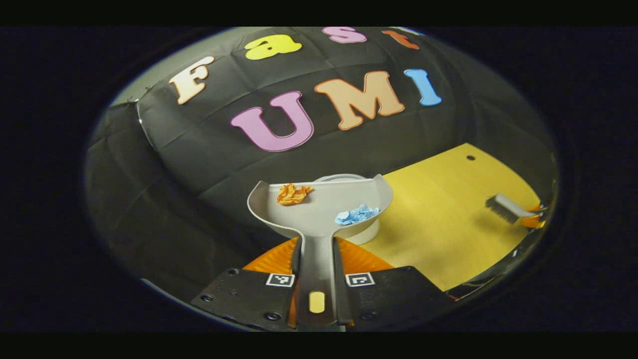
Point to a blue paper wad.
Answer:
[356,214]

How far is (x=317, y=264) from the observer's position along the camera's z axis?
104mm

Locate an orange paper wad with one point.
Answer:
(293, 193)

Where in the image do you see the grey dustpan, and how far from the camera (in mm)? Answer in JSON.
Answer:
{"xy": [319, 214], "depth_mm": 187}

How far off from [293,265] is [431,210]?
36.4 centimetres

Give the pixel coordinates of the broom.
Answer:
(503, 207)

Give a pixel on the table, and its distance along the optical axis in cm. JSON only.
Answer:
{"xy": [438, 224], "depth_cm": 27.0}

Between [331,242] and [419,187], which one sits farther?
[419,187]

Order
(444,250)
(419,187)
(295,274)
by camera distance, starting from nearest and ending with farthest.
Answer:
(295,274), (444,250), (419,187)

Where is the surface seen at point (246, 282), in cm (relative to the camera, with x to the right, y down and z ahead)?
(-3.6, 5.8, 5.9)

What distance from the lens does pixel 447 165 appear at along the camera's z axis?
382mm

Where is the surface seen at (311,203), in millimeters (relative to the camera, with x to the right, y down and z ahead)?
(-8, 31, 202)

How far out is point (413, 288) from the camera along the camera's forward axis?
0.050m

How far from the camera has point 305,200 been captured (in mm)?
207

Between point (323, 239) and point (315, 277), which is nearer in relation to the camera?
point (315, 277)

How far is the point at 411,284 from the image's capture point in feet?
0.176

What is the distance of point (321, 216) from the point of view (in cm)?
18.5

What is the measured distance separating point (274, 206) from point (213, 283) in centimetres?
15.3

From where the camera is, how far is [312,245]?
0.121 m

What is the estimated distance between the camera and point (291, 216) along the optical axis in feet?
0.617

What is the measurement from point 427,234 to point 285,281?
0.334 metres

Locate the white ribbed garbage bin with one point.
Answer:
(368,233)

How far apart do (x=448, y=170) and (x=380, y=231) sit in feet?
1.000
